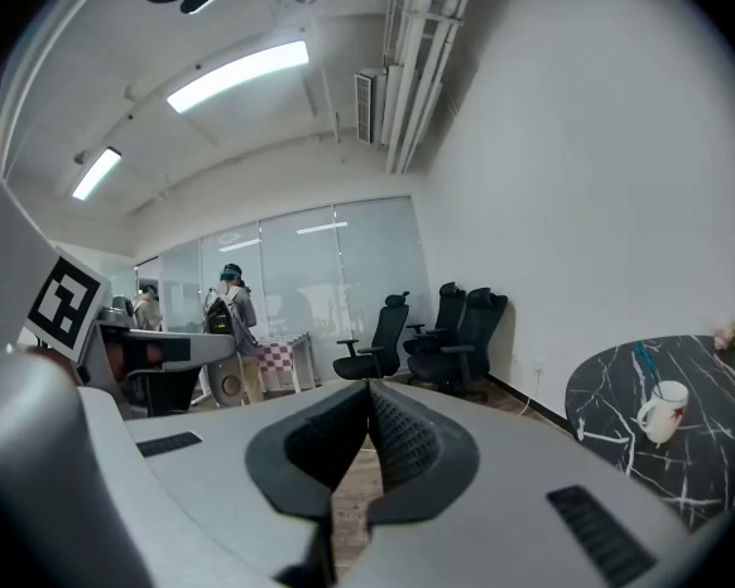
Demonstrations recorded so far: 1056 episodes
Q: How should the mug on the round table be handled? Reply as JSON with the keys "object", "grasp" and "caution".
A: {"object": "mug", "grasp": "hold it by the handle or around the body", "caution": "keep it upright so that what is standing in it does not fall out"}
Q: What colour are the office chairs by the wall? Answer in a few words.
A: Black
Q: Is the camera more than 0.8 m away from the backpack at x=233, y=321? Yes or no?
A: Yes
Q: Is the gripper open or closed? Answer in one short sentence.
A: The gripper is closed, with its fingertips together.
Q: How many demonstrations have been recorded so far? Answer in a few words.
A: 1056 episodes
